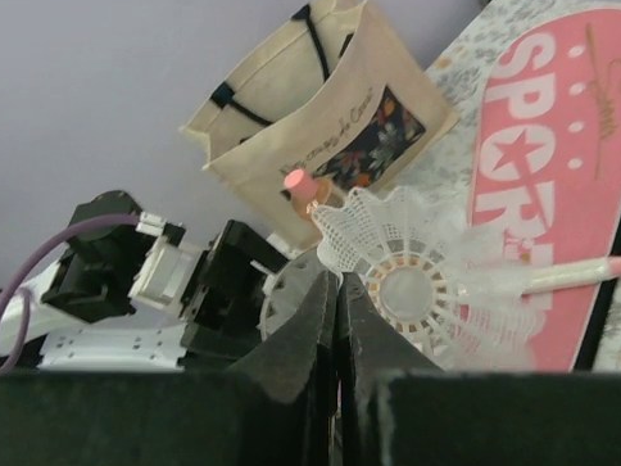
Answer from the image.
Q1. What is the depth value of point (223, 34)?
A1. 78.4 centimeters

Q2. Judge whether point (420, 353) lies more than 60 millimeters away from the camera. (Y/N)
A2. Y

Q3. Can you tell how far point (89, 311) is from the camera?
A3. 51.6 centimeters

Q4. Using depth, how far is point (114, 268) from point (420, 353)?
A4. 44.3 centimeters

